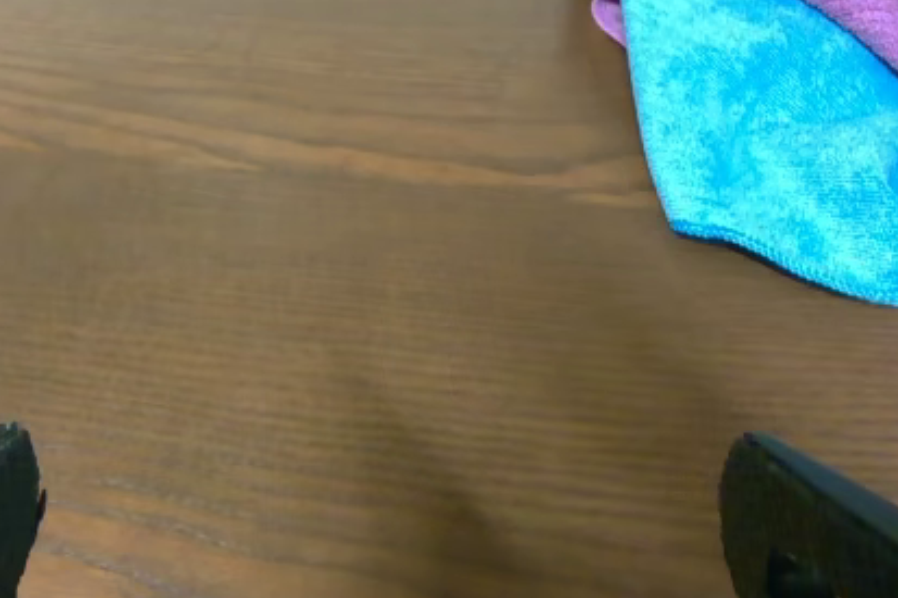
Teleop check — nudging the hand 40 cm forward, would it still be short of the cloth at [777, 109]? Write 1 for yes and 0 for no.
0
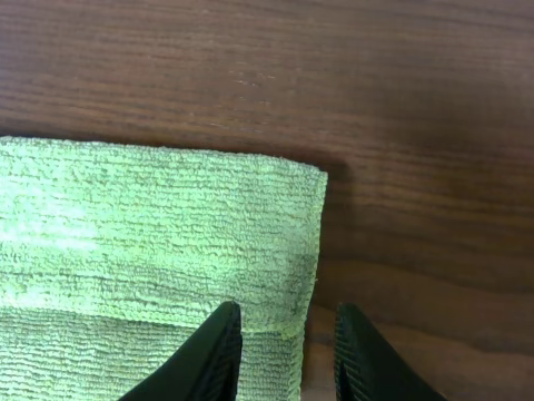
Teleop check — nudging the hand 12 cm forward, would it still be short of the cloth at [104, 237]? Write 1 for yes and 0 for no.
0
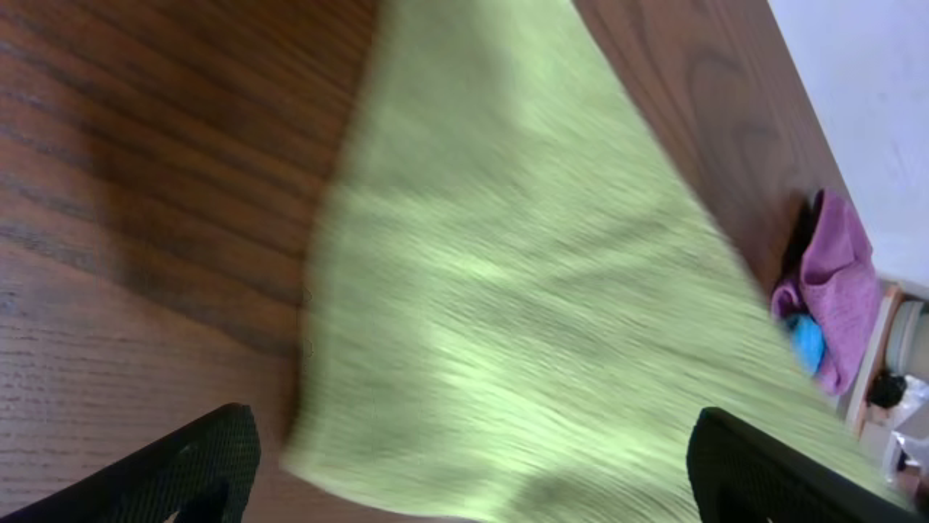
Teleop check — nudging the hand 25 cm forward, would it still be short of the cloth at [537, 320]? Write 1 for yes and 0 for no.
0
